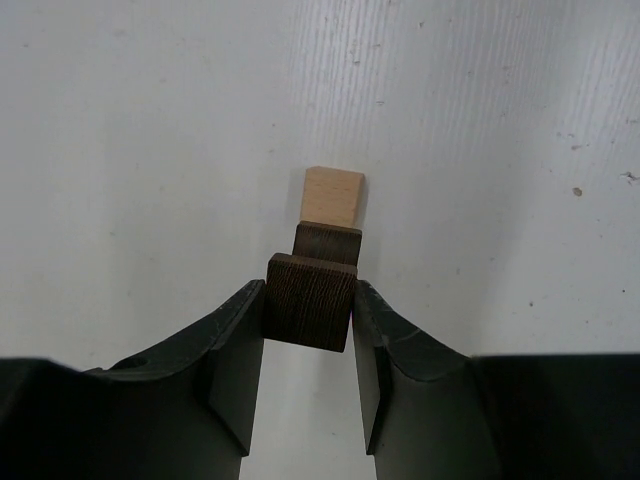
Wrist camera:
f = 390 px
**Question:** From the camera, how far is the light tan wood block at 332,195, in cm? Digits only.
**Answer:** 21.1

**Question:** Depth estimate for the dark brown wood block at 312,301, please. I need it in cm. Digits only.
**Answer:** 13.4

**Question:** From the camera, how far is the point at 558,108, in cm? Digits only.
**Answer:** 20.9

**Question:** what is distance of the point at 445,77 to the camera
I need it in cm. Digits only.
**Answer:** 21.4

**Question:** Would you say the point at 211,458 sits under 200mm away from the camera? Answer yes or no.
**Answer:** Yes

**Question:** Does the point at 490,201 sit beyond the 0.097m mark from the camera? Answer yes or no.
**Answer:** Yes

